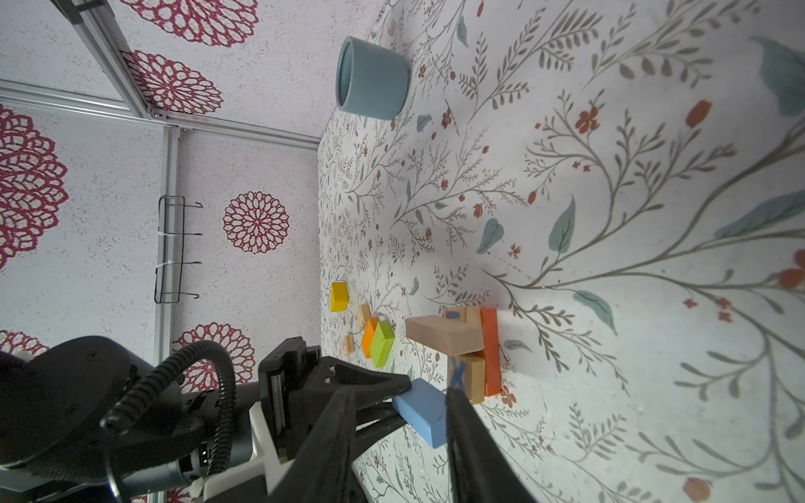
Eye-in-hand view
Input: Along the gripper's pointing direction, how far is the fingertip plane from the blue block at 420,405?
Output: Approximately 6.5 cm.
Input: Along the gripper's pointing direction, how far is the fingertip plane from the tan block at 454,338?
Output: Approximately 7.4 cm.
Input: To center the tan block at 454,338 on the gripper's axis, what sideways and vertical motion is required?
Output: Go 3.7 cm right and 4.4 cm down.
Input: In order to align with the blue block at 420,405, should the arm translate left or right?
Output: For the blue block at 420,405, it's right.
